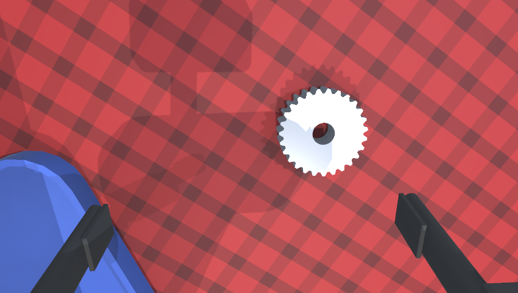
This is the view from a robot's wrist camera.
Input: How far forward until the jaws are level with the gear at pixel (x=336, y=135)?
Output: The gear at pixel (x=336, y=135) is 4.2 in ahead.
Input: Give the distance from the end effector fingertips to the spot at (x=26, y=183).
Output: About 7.5 in straight-line.
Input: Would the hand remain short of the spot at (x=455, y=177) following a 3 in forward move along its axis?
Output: yes
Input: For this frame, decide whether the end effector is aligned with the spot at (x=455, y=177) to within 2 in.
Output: no
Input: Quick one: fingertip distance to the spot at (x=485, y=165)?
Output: About 8.1 in straight-line.
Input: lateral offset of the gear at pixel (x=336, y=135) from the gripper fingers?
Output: Something like 2.0 in to the right.
